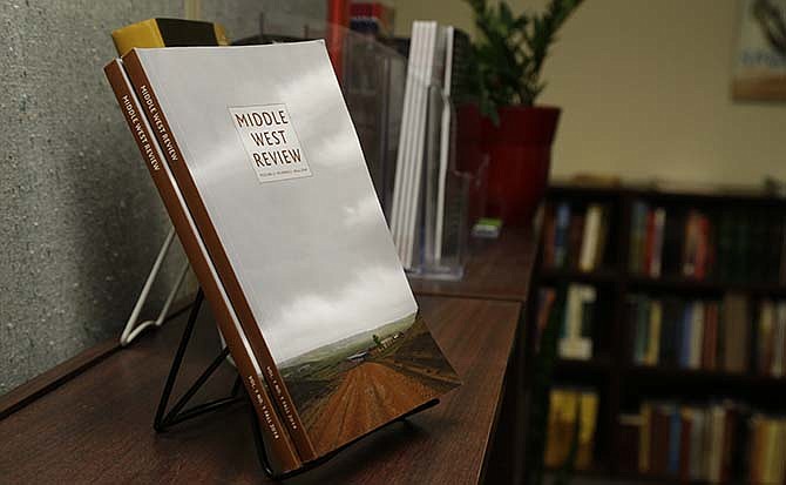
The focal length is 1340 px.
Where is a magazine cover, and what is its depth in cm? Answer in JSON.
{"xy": [293, 231], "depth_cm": 69.7}
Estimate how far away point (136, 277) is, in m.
0.944
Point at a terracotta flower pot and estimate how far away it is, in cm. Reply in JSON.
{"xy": [519, 161], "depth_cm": 158.0}
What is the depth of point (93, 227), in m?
0.872
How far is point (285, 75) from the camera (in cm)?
73.8
